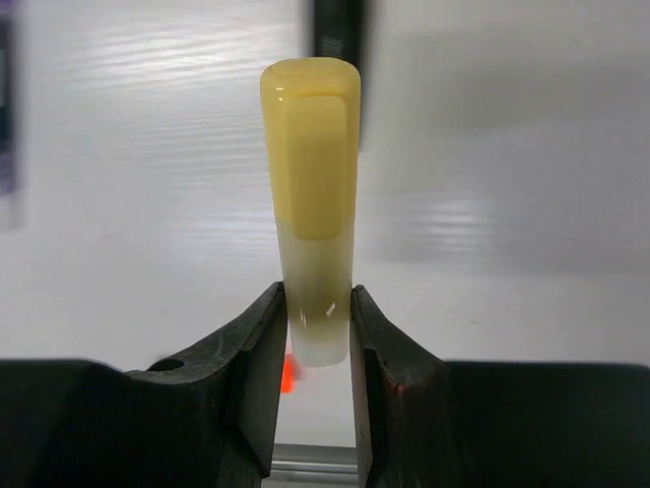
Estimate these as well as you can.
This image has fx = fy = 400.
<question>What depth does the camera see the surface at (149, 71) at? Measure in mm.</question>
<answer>193 mm</answer>
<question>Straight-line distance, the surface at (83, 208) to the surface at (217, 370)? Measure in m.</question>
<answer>0.215 m</answer>
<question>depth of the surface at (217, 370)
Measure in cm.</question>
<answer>7.0 cm</answer>
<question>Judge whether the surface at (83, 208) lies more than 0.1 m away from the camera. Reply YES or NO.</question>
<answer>YES</answer>
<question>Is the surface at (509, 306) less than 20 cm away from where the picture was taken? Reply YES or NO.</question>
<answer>NO</answer>
